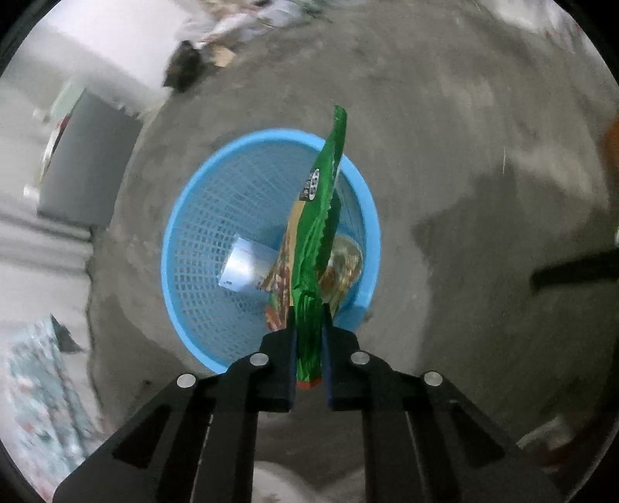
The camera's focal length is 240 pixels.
Camera-to-point x=263, y=136 range (mm)? Roughly is fine. Write numbers in words.

two hundred twenty-five millimetres

Which one is less deep in the scene, point x=277, y=402 or point x=138, y=374?

point x=277, y=402

Is it point x=315, y=126 or point x=510, y=248 that's closer to the camera?

point x=510, y=248

In this picture, how far from the camera is point x=418, y=141 (mm)? Roughly is fine. Write numbers in words.

three hundred sixty-four millimetres

What's the depth to point x=234, y=452 (mm)? Roughly is fine. Write numbers in words.

thirty-nine millimetres

